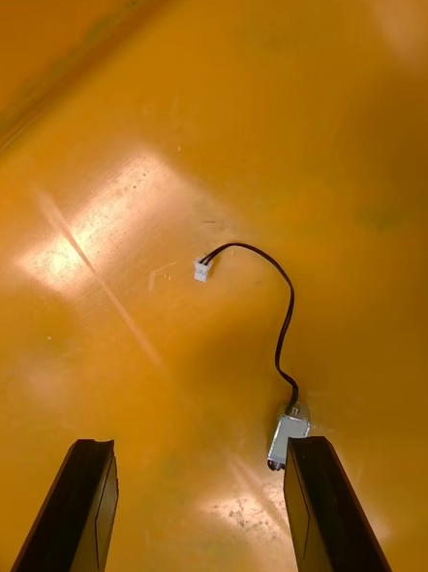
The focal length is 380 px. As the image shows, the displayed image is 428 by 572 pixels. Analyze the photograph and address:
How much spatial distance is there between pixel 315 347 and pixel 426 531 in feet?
0.29

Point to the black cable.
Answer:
[282, 335]

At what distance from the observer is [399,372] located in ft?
0.46

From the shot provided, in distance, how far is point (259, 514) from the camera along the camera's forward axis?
161 mm

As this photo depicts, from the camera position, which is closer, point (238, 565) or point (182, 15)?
point (182, 15)

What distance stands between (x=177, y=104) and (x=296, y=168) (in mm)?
46

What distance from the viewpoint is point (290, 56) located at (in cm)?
12.0

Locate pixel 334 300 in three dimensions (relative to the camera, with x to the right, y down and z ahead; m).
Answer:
(0.043, 0.005, 0.137)

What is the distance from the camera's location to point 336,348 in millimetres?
141

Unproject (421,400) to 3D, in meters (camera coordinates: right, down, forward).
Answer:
(0.076, 0.042, 0.142)

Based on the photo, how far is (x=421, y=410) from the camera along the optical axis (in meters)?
0.14

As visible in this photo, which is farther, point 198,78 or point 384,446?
point 384,446

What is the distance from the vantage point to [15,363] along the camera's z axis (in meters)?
0.16

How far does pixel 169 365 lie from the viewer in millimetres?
150

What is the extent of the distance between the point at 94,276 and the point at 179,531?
0.12m

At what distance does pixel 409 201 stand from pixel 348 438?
0.298 feet

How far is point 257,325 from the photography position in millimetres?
142

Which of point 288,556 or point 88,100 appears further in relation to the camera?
point 288,556
